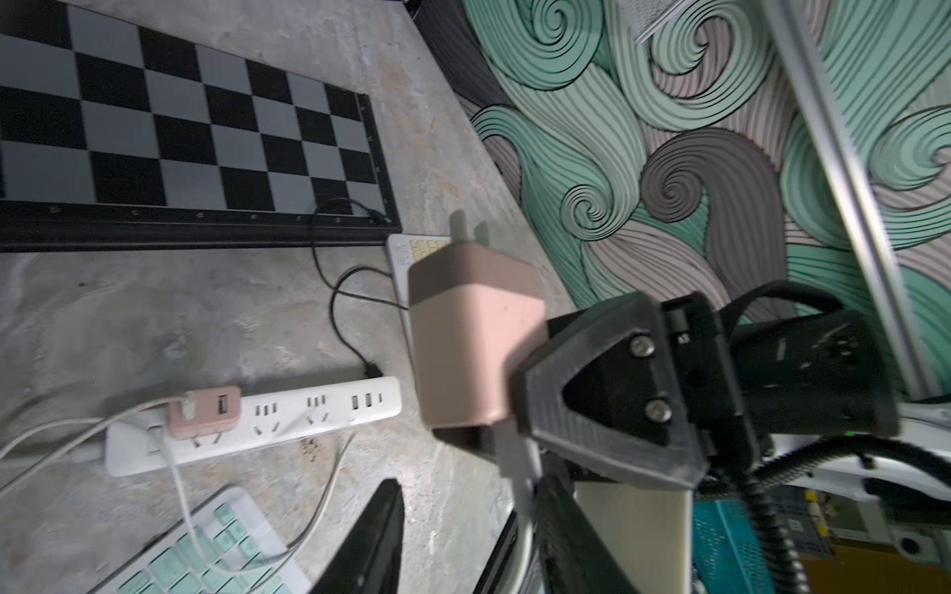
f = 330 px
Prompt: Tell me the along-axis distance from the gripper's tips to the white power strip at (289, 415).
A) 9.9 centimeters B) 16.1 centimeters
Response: B

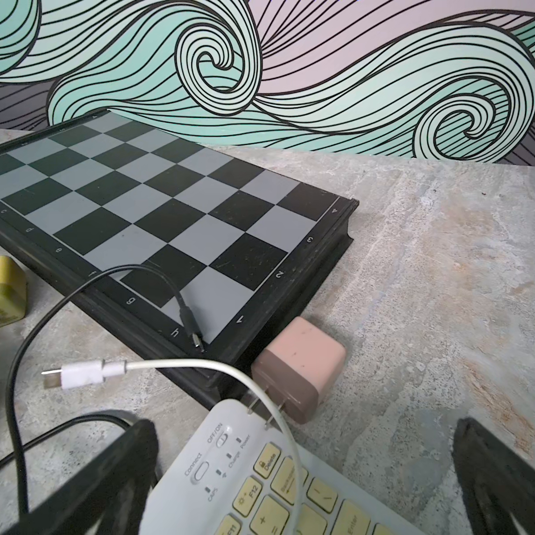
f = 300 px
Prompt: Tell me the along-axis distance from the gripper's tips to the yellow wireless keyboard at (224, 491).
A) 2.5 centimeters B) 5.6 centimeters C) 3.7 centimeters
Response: A

